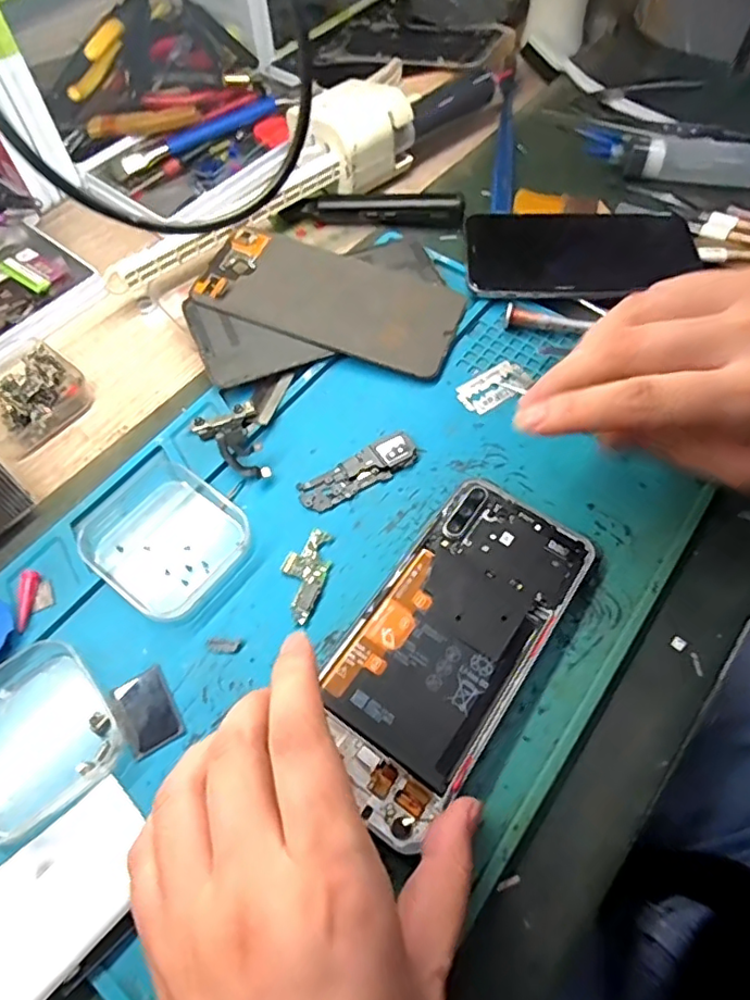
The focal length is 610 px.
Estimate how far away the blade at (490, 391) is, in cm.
34.0
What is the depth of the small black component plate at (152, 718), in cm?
25.5
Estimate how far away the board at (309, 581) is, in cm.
28.5
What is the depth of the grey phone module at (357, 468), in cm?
31.2
